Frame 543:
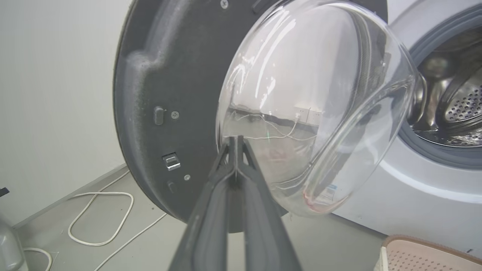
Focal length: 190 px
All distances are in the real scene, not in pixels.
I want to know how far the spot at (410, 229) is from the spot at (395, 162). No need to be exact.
9 inches

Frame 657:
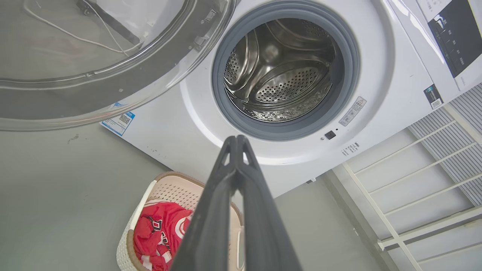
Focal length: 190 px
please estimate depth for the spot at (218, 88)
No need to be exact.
19 inches

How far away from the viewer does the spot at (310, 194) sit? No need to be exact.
52 inches

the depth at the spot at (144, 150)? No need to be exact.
24 inches

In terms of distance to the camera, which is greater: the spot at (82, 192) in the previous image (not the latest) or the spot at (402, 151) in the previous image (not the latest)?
The spot at (82, 192) in the previous image (not the latest)

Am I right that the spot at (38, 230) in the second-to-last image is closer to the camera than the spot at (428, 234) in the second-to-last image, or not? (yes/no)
No

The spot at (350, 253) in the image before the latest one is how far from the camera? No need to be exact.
21 inches

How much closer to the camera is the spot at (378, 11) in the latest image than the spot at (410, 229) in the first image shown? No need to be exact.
7 inches

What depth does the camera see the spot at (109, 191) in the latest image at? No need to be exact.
20 inches

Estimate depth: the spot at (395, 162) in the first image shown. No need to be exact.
19 inches

